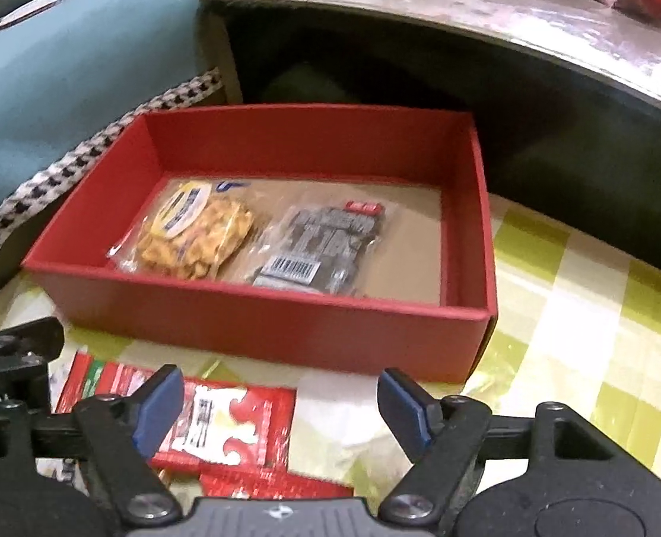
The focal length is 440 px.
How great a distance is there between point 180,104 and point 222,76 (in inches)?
2.52

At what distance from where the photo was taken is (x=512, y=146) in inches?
11.89

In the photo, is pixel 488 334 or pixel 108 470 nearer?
pixel 108 470

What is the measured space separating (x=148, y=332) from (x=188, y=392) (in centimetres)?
5.8

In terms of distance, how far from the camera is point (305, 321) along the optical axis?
219 millimetres

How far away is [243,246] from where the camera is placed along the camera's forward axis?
31.8cm

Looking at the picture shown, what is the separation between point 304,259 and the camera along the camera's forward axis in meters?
0.293

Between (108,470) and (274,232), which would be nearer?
(108,470)

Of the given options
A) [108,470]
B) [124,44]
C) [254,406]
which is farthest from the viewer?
[124,44]

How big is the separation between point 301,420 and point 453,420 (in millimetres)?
166

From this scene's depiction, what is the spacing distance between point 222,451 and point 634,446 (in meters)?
0.240

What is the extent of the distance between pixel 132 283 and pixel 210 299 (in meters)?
0.048

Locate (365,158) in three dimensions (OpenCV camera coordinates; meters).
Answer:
(0.029, -0.089, 0.352)

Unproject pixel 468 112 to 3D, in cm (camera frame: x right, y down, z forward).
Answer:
(10.5, -11.5, 30.3)

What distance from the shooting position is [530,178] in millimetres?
311

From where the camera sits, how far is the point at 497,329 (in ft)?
0.865

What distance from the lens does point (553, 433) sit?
0.077 metres

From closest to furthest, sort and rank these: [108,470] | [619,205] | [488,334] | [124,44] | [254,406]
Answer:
[108,470], [488,334], [254,406], [619,205], [124,44]

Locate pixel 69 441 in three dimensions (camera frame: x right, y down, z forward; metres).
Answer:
(-0.054, 0.037, 0.076)

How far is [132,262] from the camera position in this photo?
31.1 centimetres

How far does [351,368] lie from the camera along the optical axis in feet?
0.822

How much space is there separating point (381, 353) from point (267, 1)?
0.285 meters
